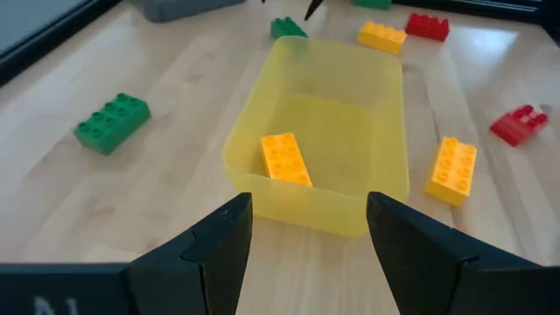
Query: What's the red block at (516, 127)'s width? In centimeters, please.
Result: Close to 3.2 centimeters.
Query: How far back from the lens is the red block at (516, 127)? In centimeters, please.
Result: About 29.8 centimeters from the camera.
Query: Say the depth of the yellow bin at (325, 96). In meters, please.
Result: It's roughly 0.324 meters from the lens.
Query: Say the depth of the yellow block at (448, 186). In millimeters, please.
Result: About 239 millimeters from the camera.
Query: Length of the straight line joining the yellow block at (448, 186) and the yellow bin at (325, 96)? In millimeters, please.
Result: Roughly 157 millimeters.
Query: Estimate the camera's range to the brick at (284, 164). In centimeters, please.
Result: It's 24.0 centimeters away.
